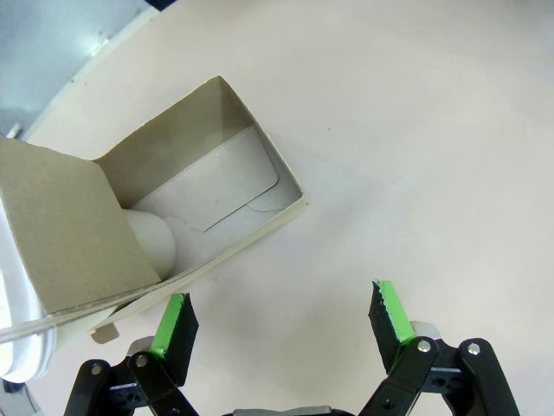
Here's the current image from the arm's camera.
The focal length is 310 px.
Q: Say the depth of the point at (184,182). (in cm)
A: 25.9 centimetres
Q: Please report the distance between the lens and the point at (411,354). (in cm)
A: 8.6 centimetres
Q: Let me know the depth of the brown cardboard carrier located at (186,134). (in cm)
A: 20.3 centimetres
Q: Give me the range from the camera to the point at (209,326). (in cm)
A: 24.9 centimetres
